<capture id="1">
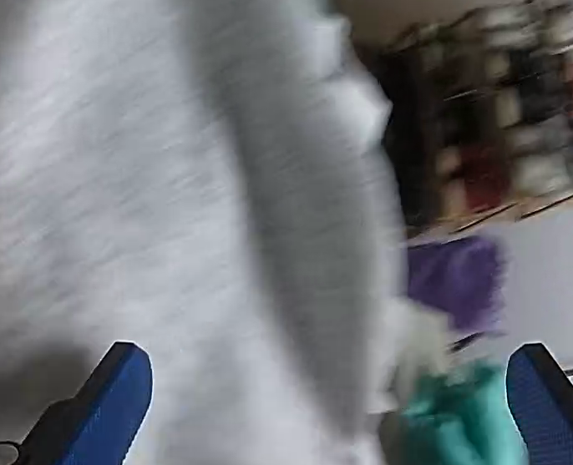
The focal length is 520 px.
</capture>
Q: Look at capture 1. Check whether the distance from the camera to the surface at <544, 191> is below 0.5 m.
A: No
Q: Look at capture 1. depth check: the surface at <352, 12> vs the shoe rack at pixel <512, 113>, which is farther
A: The surface at <352, 12>
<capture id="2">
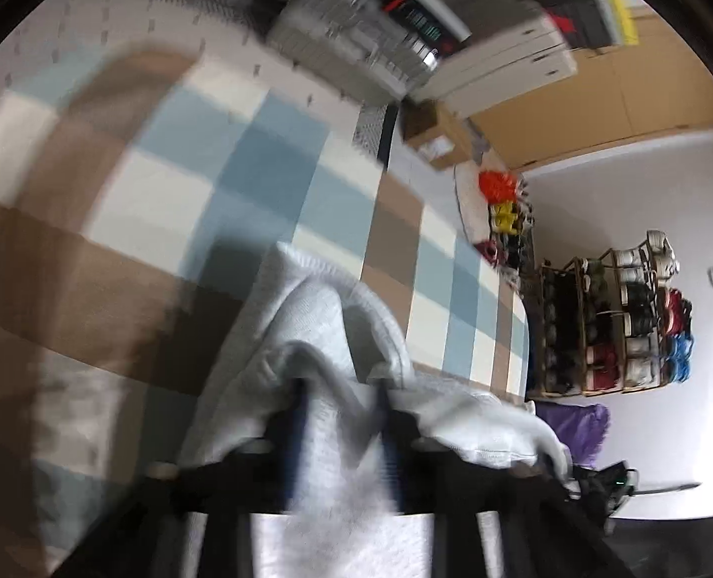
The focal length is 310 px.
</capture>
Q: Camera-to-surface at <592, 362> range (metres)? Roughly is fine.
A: 0.9 m
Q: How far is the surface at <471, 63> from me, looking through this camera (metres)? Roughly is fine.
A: 0.8 m
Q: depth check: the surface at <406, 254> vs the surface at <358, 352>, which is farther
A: The surface at <406, 254>
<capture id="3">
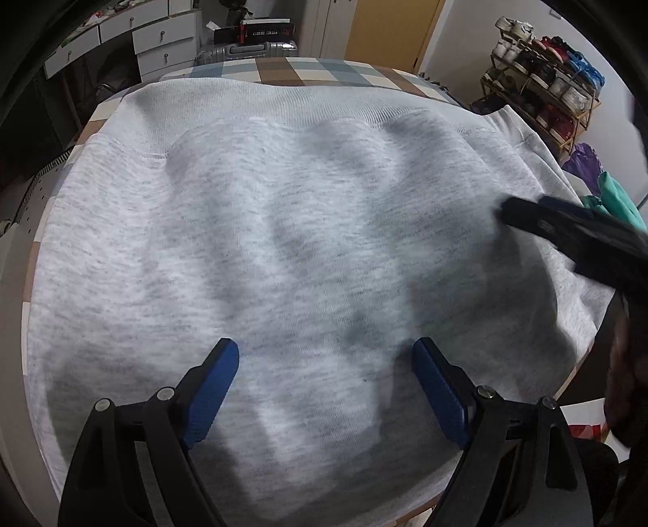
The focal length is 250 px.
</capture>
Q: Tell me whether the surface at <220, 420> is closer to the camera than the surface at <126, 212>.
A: Yes
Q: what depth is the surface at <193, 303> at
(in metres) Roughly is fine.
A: 0.1 m
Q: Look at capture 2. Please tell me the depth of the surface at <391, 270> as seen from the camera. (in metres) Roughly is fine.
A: 0.2 m
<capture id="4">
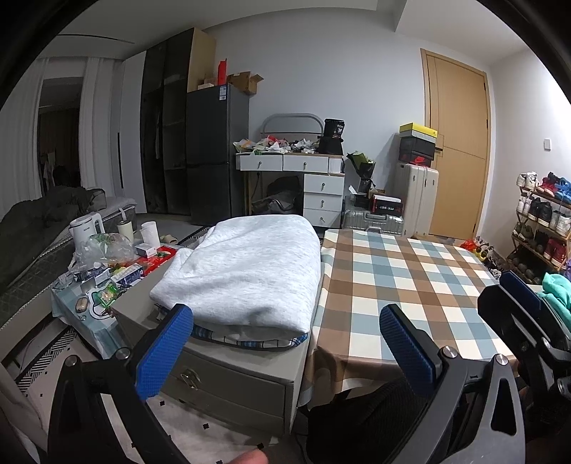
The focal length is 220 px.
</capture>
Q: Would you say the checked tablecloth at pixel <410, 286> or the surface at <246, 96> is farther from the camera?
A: The surface at <246, 96>
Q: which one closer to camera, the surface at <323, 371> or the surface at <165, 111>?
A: The surface at <323, 371>
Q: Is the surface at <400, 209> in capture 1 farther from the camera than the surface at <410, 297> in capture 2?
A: Yes
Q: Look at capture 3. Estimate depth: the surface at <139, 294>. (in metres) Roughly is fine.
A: 0.1 m
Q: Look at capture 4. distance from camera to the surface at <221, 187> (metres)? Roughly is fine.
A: 1.8 m
